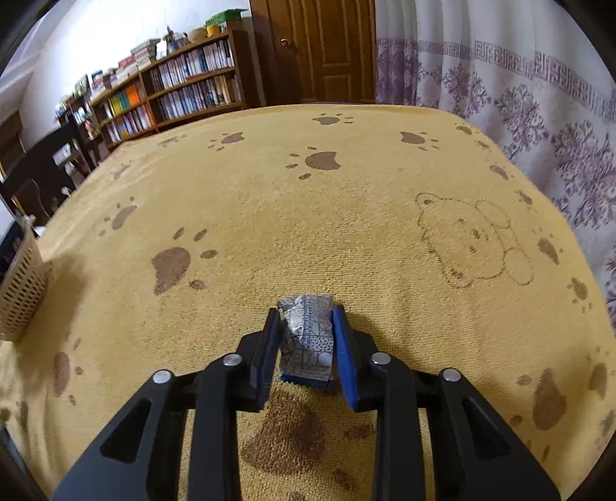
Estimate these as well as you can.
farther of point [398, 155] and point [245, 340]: point [398, 155]
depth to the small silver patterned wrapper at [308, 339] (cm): 11
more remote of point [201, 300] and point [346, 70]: point [346, 70]
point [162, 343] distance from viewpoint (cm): 12
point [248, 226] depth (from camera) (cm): 18
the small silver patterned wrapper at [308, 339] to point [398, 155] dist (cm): 23
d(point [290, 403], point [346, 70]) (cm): 170
